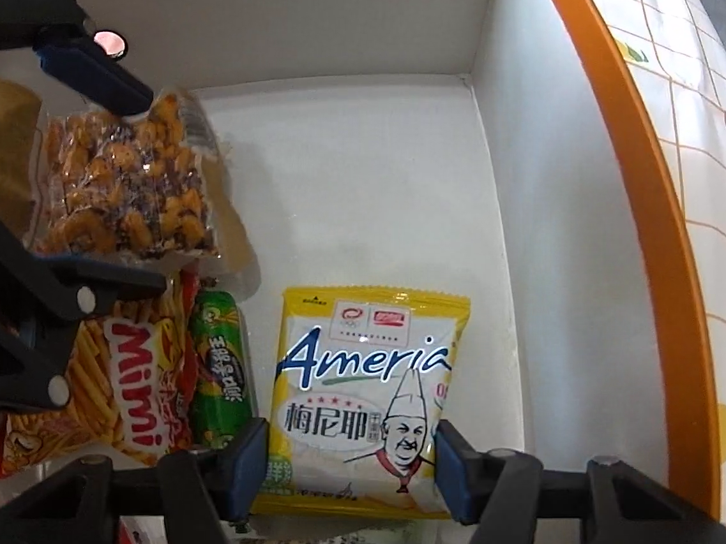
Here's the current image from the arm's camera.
Prompt: In a mirrored copy of this image, which would be further right, the yellow Ameria packet @ 368,397 or the Mimi pack?
Response: The Mimi pack.

Prompt: If you covered the half of the photo that does show the Mimi pack, which half would stay visible, left or right?
Response: Right.

Prompt: Of the left or right border of the picture, which does the green sausage sit nearer to?
Response: Left.

Prompt: If the photo were cut vertically halfway between the green sausage and the yellow Ameria packet @ 368,397, would the green sausage be on the left or right piece?
Response: Left.

